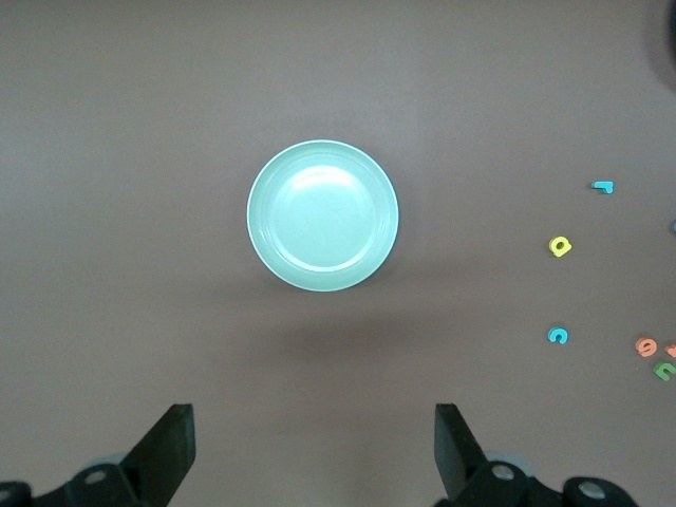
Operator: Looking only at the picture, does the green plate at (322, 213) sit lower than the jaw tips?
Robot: No.
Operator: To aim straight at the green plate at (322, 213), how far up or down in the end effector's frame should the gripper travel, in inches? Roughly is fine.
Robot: Up 3 inches.
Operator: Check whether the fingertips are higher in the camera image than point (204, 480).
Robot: Yes.
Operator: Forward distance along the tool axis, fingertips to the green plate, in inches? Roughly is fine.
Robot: ~16 inches.
